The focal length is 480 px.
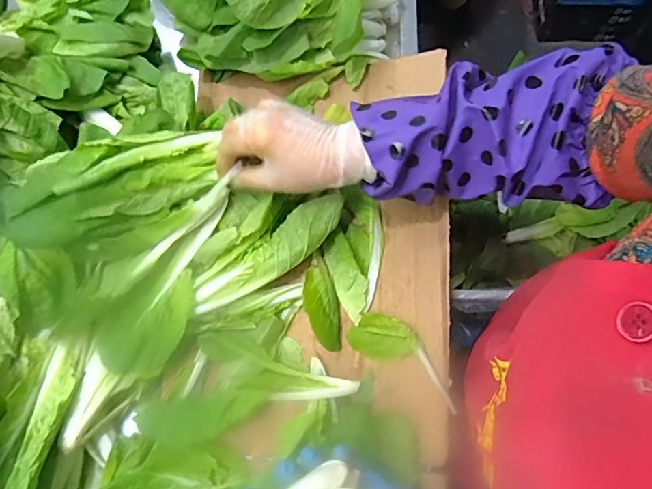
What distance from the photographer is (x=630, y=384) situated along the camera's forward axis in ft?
0.708

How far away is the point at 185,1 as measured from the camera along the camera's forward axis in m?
0.503

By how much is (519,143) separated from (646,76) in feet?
0.283

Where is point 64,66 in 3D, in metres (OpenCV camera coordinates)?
(-0.263, -0.179, 0.489)

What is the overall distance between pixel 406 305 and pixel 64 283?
327 millimetres

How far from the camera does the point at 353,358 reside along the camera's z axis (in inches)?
18.33

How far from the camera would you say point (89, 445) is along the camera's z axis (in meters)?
0.444

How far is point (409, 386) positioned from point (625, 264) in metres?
0.246

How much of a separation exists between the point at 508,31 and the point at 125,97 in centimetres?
126.1

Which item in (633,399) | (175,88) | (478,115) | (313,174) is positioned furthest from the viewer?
(175,88)

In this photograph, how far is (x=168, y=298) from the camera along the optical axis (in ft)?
1.448

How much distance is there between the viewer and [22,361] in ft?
1.400

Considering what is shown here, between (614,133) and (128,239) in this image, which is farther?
(128,239)

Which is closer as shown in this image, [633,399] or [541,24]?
[633,399]

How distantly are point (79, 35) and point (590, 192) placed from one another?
51.3cm

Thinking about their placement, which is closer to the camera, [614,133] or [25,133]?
[614,133]

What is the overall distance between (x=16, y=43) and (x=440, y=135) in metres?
0.430

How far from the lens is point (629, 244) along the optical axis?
238mm

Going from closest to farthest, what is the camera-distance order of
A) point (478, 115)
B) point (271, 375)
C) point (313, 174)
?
1. point (478, 115)
2. point (313, 174)
3. point (271, 375)

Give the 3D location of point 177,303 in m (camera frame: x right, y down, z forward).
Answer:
(-0.136, 0.054, 0.443)

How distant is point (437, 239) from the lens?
46.2 cm

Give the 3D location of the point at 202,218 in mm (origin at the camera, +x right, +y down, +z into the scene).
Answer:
(-117, -24, 455)

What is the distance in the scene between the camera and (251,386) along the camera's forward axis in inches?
17.06
